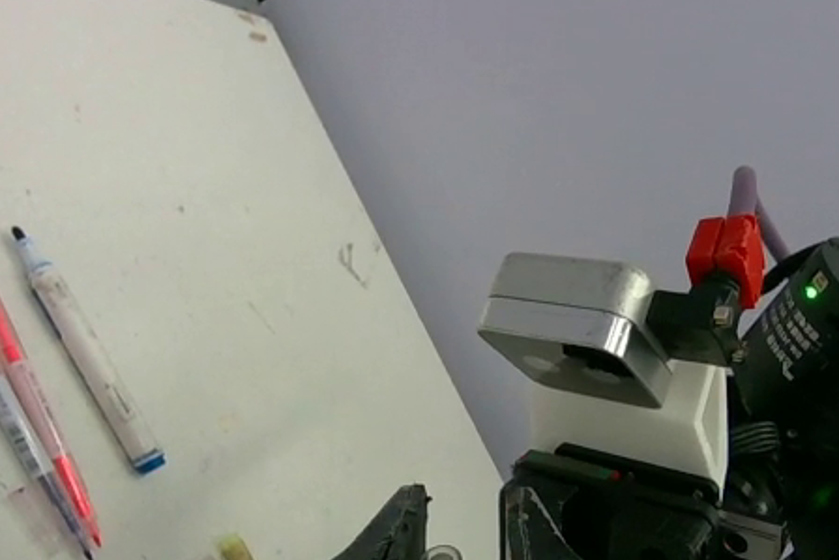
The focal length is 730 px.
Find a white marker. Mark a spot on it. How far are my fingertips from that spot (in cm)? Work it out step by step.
Where the fingertips would meet: at (476, 495), depth: about 14.8 cm
White marker: at (70, 323), depth: about 36.3 cm
Forward = object depth - fingertip depth = 36.3 - 14.8 = 21.5 cm
Right of the fingertips: about -21.6 cm
Down from the fingertips: about -5.0 cm
Straight-line distance = sqrt(forward^2 + right^2 + down^2) = sqrt(21.5^2 + (-21.6)^2 + (-5.0)^2) = 30.9 cm
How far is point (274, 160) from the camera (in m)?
0.63
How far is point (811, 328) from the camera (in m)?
0.23
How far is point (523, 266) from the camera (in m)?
0.18
